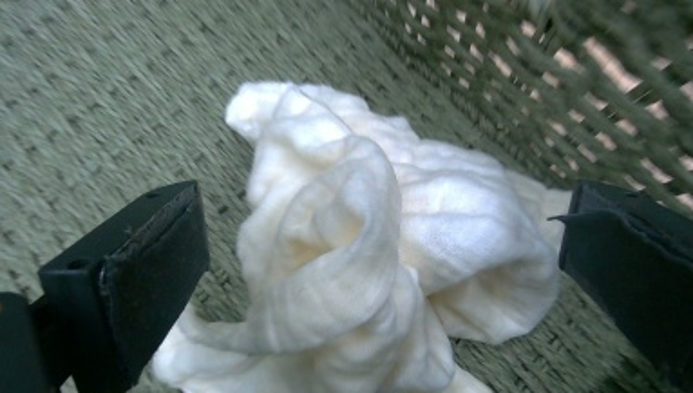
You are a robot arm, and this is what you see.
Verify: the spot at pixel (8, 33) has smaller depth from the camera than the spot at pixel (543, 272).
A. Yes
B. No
B. No
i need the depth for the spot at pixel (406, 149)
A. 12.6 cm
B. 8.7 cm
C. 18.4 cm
A. 12.6 cm
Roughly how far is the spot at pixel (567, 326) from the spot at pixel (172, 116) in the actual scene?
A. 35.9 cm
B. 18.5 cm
B. 18.5 cm
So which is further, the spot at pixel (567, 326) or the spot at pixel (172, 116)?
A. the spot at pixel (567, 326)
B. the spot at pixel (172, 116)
B. the spot at pixel (172, 116)
